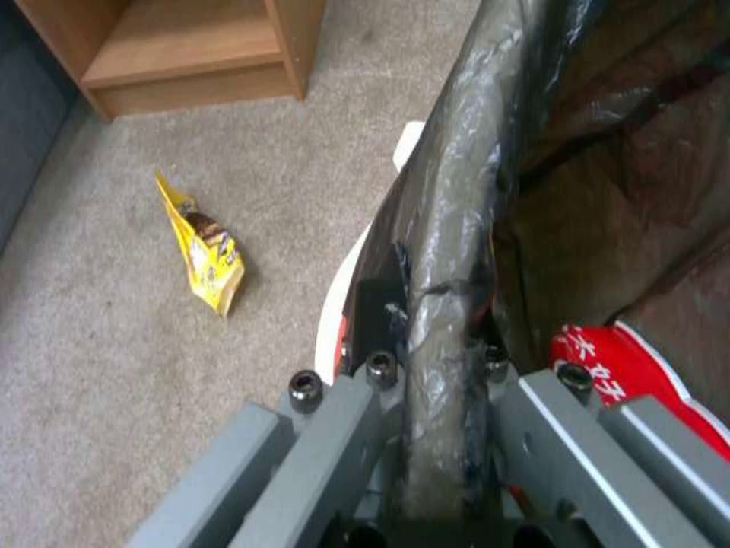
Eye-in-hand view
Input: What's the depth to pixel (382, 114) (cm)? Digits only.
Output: 57.2
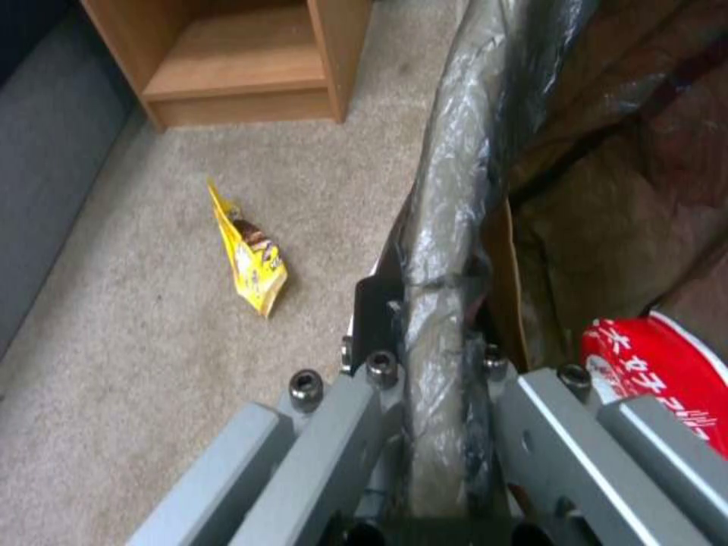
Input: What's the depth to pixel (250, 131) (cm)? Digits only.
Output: 70.3
